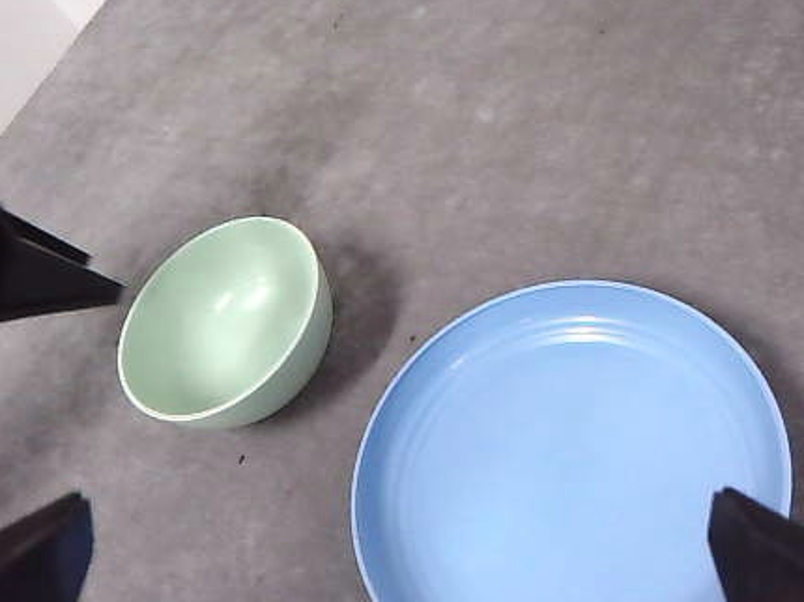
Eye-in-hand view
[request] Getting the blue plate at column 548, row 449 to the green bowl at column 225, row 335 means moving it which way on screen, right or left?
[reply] Left
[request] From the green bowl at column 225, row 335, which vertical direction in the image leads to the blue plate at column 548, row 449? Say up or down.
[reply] Down
